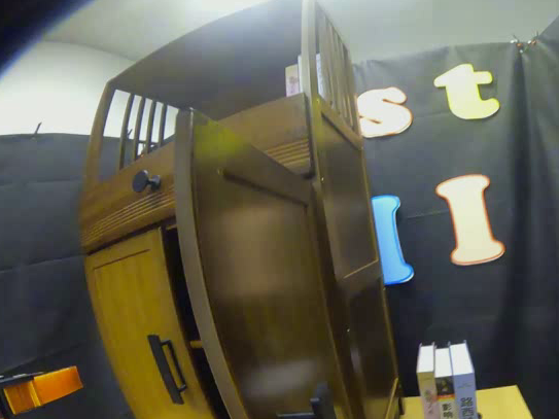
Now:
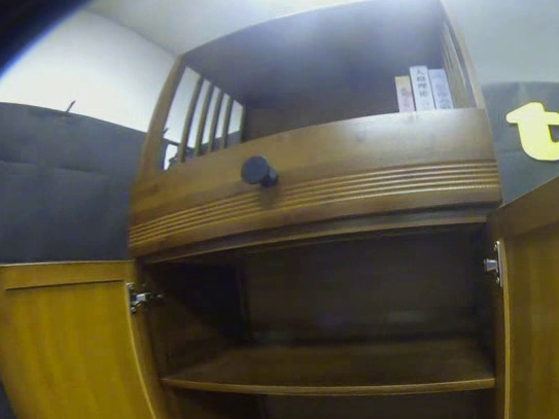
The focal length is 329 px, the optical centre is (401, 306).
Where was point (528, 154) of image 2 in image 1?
[455, 115]
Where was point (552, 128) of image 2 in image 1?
[481, 87]
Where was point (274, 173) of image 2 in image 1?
[157, 179]
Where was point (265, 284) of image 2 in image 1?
hidden
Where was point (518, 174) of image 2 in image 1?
[444, 135]
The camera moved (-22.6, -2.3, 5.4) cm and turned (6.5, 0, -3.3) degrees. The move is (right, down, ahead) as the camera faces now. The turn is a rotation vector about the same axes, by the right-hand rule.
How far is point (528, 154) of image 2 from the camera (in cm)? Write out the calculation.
Match in image 1: (455, 115)
Lens distortion: too large to triangulate
Estimated depth ~ 101.7 cm
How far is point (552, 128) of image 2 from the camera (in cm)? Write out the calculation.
Match in image 1: (481, 87)
Lens distortion: too large to triangulate
Estimated depth ~ 100.0 cm
